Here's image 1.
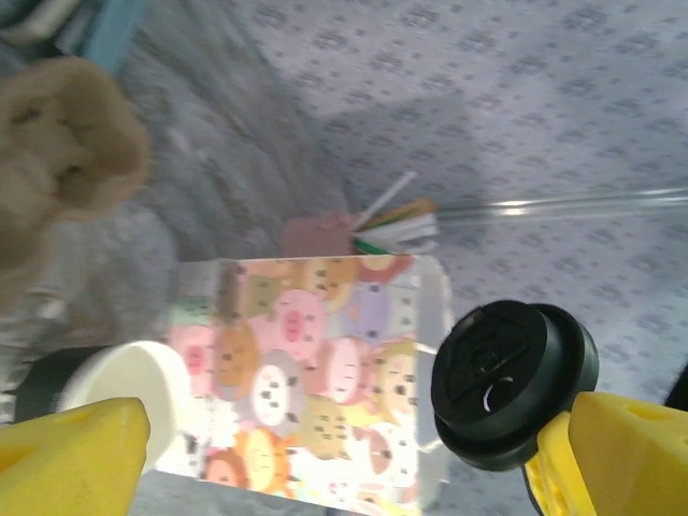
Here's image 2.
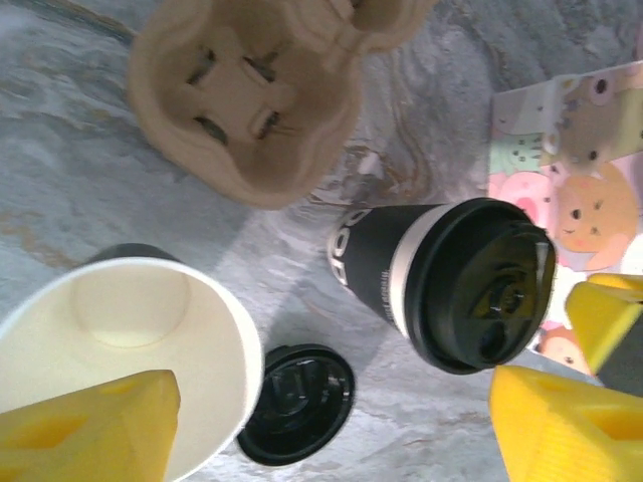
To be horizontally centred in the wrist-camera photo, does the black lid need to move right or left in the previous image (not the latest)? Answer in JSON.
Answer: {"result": "left"}
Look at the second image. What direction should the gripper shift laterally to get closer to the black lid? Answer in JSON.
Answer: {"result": "right"}
